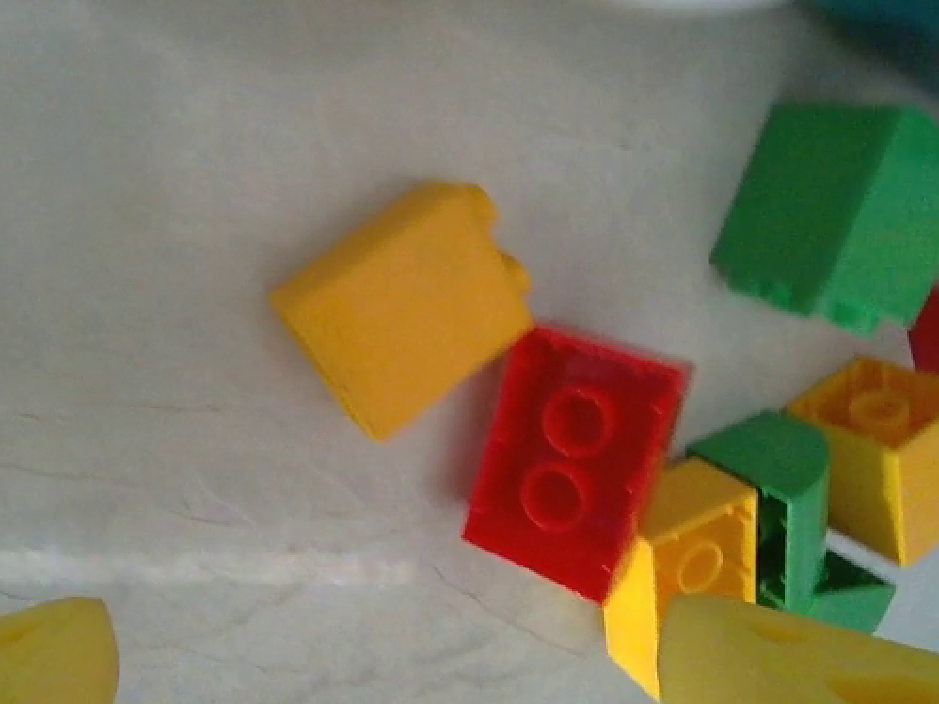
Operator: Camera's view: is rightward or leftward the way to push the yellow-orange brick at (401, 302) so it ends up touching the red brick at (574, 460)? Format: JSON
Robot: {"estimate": "rightward"}
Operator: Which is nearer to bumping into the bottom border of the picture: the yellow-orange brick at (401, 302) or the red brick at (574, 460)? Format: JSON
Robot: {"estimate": "the red brick"}
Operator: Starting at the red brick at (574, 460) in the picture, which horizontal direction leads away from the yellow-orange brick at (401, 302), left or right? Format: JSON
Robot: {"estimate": "right"}
